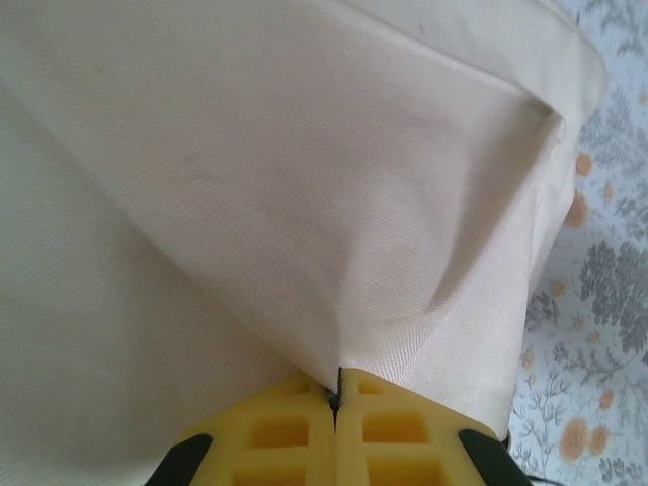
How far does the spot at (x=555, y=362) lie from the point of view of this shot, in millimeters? roughly 327mm
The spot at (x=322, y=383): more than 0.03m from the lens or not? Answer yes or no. yes
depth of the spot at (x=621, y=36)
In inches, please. roughly 13.3in
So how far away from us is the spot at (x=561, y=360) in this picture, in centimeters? roughly 33.1cm
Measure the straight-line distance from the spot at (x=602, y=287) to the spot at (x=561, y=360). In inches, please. roughly 3.2in
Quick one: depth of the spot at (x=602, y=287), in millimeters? roughly 353mm
